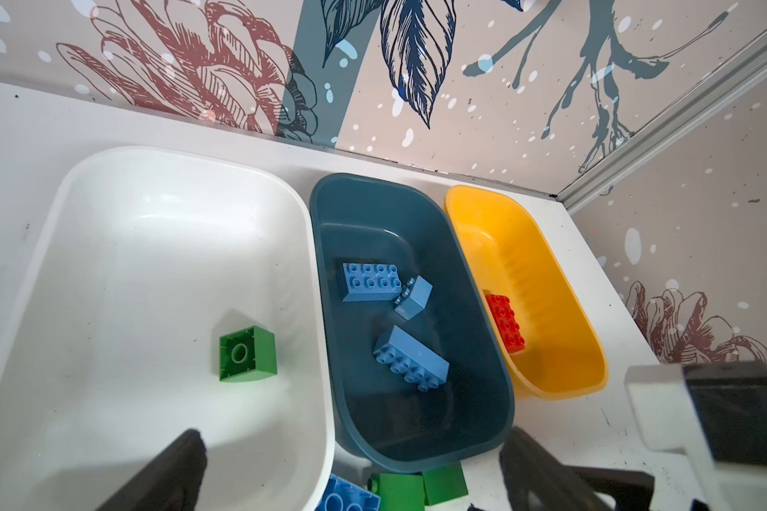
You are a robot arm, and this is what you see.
**Question:** Someone who gets it right says the blue brick at (412, 361) is on which side of the gripper in the camera view, left or right?
**Answer:** Right.

**Question:** If the blue brick at (412, 361) is to end up where the green brick at (248, 351) is now, must it go right or left in the camera view?
**Answer:** Left.

